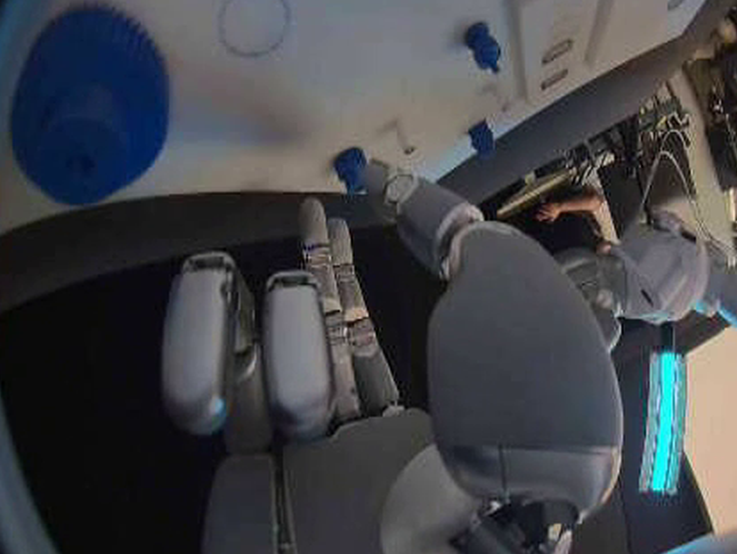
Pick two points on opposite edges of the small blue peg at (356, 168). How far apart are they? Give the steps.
True size ≈ 2.1 cm
Opposite edges: (339, 179), (368, 162)
Size in the image = √((368 - 339)² + (179 - 162)²) = 34 px
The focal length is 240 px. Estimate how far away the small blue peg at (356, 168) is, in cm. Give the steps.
Depth = focal length · true size / size in the image = 240 · 2.1 / 34 = 14.8 cm
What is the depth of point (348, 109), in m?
0.111
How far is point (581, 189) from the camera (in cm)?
126.9
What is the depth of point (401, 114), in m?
0.137
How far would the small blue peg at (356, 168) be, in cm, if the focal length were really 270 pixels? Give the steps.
Depth = focal length · true size / size in the image = 270 · 2.1 / 34 = 16.7 cm
